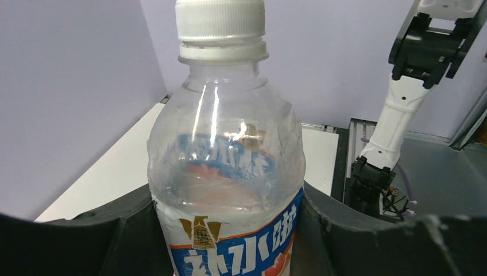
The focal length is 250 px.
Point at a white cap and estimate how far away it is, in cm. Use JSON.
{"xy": [220, 24], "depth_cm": 7.4}
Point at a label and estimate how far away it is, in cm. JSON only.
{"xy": [222, 252], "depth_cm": 8.8}
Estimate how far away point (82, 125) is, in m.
0.72
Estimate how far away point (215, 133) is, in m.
0.08
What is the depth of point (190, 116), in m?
0.08
